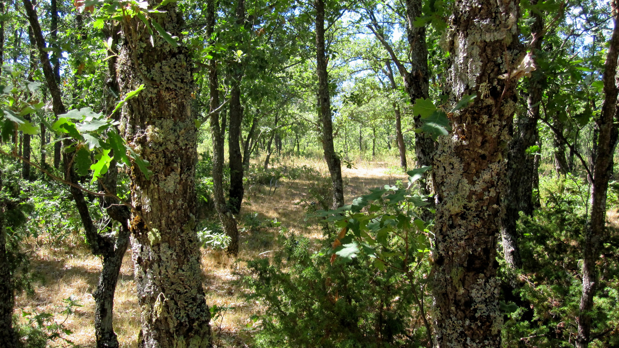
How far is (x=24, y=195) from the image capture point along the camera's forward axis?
5512mm

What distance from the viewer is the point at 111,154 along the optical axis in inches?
104

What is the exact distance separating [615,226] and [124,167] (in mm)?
8871

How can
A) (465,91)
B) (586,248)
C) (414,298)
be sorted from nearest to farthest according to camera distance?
(465,91)
(586,248)
(414,298)

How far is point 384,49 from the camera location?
10.9 meters

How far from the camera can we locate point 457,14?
1.41 meters

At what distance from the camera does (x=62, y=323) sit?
387cm

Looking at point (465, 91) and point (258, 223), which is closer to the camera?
point (465, 91)

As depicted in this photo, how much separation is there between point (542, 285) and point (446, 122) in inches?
116

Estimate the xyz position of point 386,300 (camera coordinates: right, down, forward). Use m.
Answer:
(0.60, 0.99, 2.76)

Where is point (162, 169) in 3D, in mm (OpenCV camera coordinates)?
(-763, -24, 1833)

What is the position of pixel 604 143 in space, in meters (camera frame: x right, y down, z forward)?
(1.77, -0.18, 2.12)

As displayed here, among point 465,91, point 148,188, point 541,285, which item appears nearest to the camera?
point 465,91

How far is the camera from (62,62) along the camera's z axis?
17.4 feet

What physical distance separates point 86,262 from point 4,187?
1924 millimetres

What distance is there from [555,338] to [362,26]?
8.49m

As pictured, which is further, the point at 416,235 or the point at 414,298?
the point at 414,298

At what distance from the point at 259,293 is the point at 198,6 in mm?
4938

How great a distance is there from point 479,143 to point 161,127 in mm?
1497

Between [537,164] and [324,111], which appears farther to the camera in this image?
[537,164]

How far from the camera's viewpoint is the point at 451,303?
1.44 m

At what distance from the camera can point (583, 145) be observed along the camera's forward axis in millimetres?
25406

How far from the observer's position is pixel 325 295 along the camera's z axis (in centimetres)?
284
